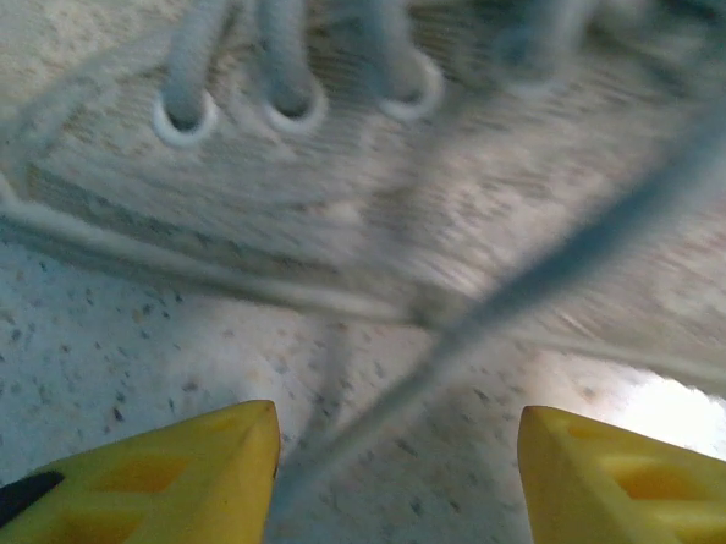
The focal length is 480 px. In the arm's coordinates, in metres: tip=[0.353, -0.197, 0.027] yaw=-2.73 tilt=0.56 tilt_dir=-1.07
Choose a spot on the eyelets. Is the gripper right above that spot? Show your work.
Eyelets: at (183, 117)
Spot straight below the gripper: (401, 414)
Offset right in the image ≈ -0.026 m
Offset up in the image ≈ 0.050 m
Image right, in the arm's axes = (cos(yaw), sin(yaw)) = (cos(-2.73), sin(-2.73)) = (-0.916, -0.400)
Image up, in the arm's axes = (-sin(yaw), cos(yaw)) = (0.400, -0.916)
Move = offset right * image right + offset up * image up = -0.026 * (-0.916, -0.400) + 0.050 * (0.400, -0.916) = (0.044, -0.035) m
New position = tip + move = (0.353, -0.197) + (0.044, -0.035) = (0.397, -0.232) m
Distance to move = sqrt(0.044^2 + (-0.035)^2) = 0.056 m
Lined up (within 0.02 m)? 0.056 >= 0.02, so no
